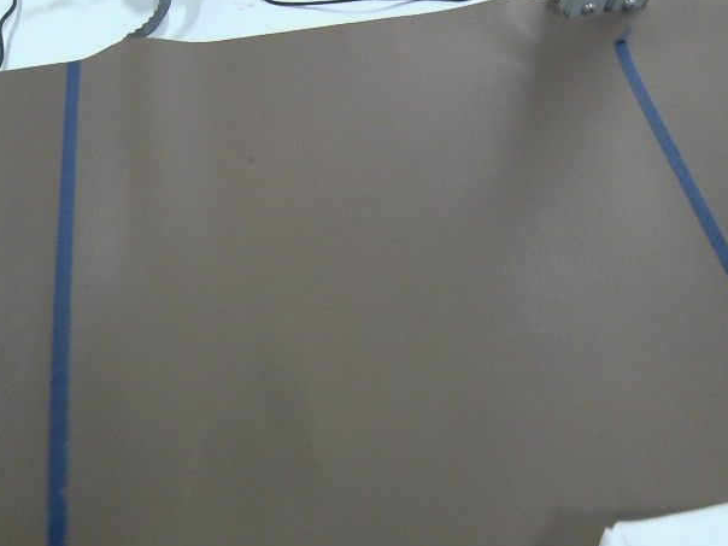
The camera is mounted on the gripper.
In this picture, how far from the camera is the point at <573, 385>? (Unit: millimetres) 304 mm
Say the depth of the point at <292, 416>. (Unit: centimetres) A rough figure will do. 30 cm
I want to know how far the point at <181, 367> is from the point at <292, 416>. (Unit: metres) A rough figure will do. 0.07 m
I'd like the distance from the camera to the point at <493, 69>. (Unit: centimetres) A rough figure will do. 41 cm
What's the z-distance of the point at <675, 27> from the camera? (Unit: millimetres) 427 mm
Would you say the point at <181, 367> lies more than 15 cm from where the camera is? Yes
